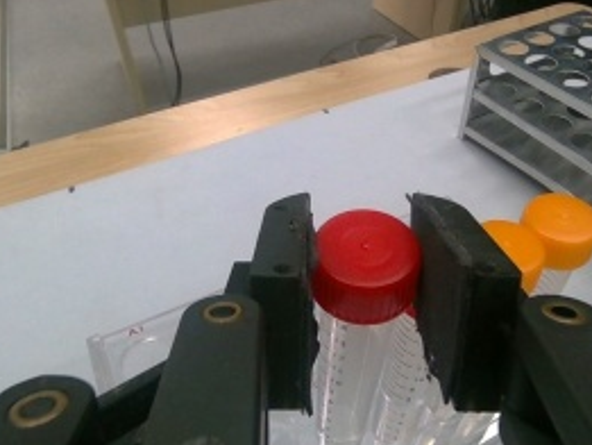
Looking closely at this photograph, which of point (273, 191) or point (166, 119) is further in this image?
point (166, 119)

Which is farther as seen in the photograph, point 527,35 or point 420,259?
point 527,35

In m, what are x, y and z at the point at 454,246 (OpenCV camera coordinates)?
(0.028, 0.004, 0.085)

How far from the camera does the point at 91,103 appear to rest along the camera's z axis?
1.824m

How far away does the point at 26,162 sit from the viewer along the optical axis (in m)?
0.404

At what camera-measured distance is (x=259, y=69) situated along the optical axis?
6.335 ft

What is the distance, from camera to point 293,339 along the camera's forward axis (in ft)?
0.262

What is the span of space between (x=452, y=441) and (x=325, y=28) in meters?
2.183

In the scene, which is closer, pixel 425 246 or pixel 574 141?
pixel 425 246

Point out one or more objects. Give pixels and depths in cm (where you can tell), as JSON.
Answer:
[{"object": "clear plastic rack", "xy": [128, 341]}, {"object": "red-capped tube", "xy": [364, 269], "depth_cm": 9.8}]

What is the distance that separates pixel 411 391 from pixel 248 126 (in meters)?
0.327

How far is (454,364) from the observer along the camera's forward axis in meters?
0.081

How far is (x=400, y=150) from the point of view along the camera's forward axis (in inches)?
14.12

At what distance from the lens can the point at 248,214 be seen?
318 millimetres

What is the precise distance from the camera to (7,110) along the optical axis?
5.924 feet

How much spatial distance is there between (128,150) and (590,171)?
1.097 feet

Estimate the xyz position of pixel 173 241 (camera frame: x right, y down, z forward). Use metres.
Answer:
(-0.075, 0.012, 0.304)
